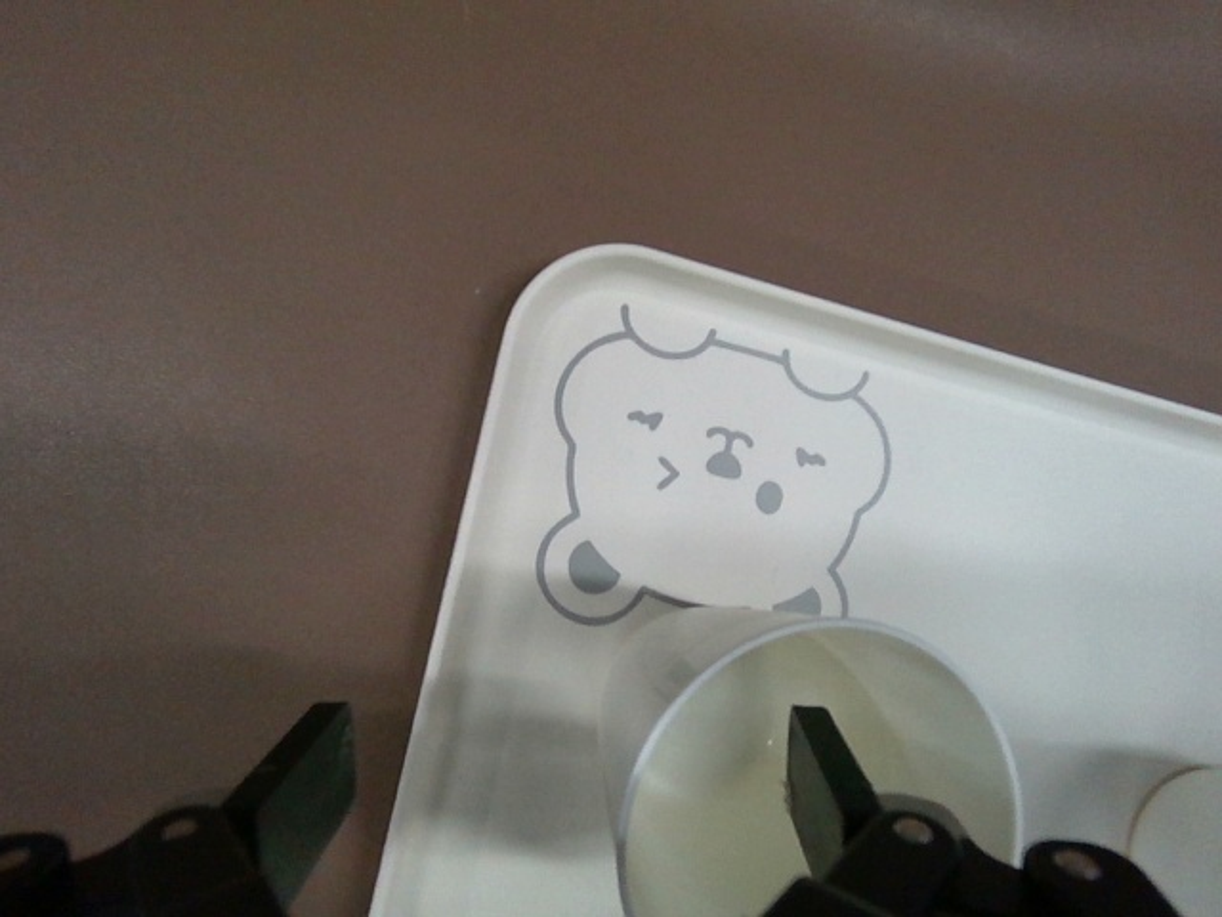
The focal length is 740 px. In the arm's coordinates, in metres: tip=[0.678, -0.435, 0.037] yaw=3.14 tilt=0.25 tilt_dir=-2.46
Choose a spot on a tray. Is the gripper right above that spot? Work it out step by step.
Tray: pixel (707, 438)
Going straight down, the gripper lands at: (570, 746)
Offset right in the picture ≈ 0.046 m
Offset up in the picture ≈ 0.073 m
Picture right, in the arm's axes = (cos(yaw), sin(yaw)) = (cos(3.14), sin(3.14)) = (-1.000, 0.002)
Picture up, in the arm's axes = (-sin(yaw), cos(yaw)) = (-0.002, -1.000)
Move = offset right * picture right + offset up * picture up = 0.046 * (-1.000, 0.002) + 0.073 * (-0.002, -1.000) = (-0.046, -0.073) m
Target = tip + move = (0.678, -0.435) + (-0.046, -0.073) = (0.632, -0.508) m
Distance to move = sqrt((-0.046)^2 + (-0.073)^2) = 0.086 m
Lined up (within 0.02 m)? 0.086 >= 0.02, so no
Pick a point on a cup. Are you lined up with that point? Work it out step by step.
Cup: pixel (676, 816)
Going straight down, the gripper lands at: (570, 746)
Offset right in the picture ≈ 0.033 m
Offset up in the picture ≈ -0.032 m
Picture right, in the arm's axes = (cos(yaw), sin(yaw)) = (cos(3.14), sin(3.14)) = (-1.000, 0.002)
Picture up, in the arm's axes = (-sin(yaw), cos(yaw)) = (-0.002, -1.000)
Move = offset right * picture right + offset up * picture up = 0.033 * (-1.000, 0.002) + (-0.032) * (-0.002, -1.000) = (-0.033, 0.032) m
Target = tip + move = (0.678, -0.435) + (-0.033, 0.032) = (0.645, -0.403) m
Distance to move = sqrt((-0.033)^2 + 0.032^2) = 0.046 m
Lined up (within 0.02 m)? 0.046 >= 0.02, so no
